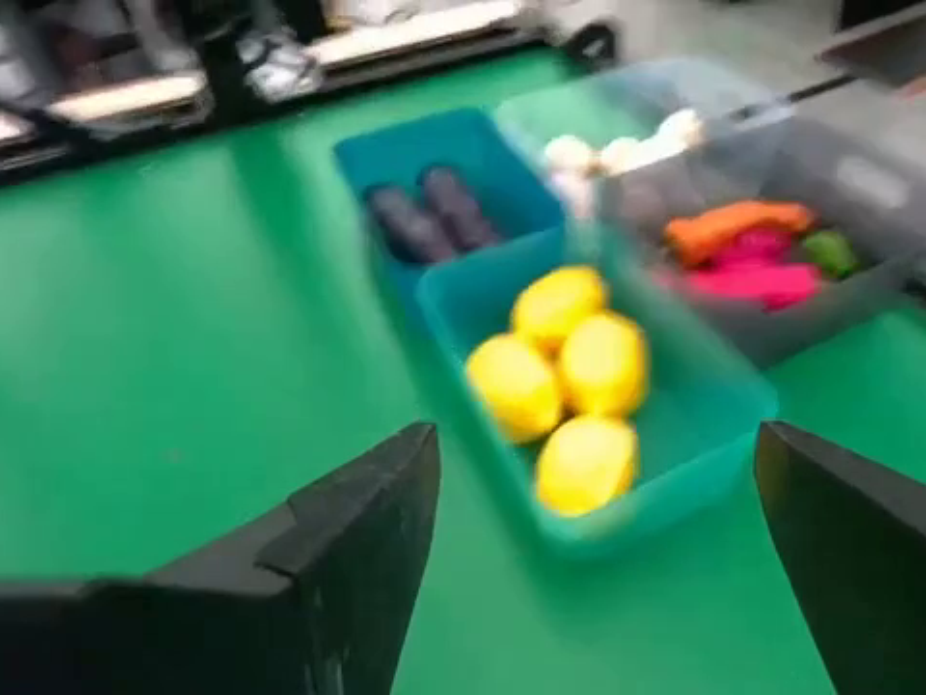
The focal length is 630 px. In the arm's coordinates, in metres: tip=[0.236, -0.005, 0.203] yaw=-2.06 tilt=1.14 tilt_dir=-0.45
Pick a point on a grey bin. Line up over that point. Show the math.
Grey bin: at (874, 194)
Spot straight below the gripper: below the image
Offset right in the image ≈ 0.213 m
Offset up in the image ≈ 0.329 m
Image right, in the arm's axes = (cos(yaw), sin(yaw)) = (cos(-2.06), sin(-2.06)) = (-0.470, -0.883)
Image up, in the arm's axes = (-sin(yaw), cos(yaw)) = (0.883, -0.470)
Move = offset right × image right + offset up × image up = 0.213 × (-0.470, -0.883) + 0.329 × (0.883, -0.470) = (0.190, -0.343) m
New position = tip + move = (0.236, -0.005) + (0.190, -0.343) = (0.426, -0.348) m
Distance to move = √(0.190² + (-0.343)²) = 0.392 m
Already lined up (within 0.02 m)? 0.392 ≥ 0.02, so no
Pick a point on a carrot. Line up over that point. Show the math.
Carrot: at (737, 228)
Spot straight below the gripper: below the image
Offset right in the image ≈ 0.118 m
Offset up in the image ≈ 0.326 m
Image right, in the arm's axes = (cos(yaw), sin(yaw)) = (cos(-2.06), sin(-2.06)) = (-0.470, -0.883)
Image up, in the arm's axes = (-sin(yaw), cos(yaw)) = (0.883, -0.470)
Move = offset right × image right + offset up × image up = 0.118 × (-0.470, -0.883) + 0.326 × (0.883, -0.470) = (0.232, -0.257) m
New position = tip + move = (0.236, -0.005) + (0.232, -0.257) = (0.468, -0.262) m
Distance to move = √(0.232² + (-0.257)²) = 0.346 m
Already lined up (within 0.02 m)? 0.346 ≥ 0.02, so no
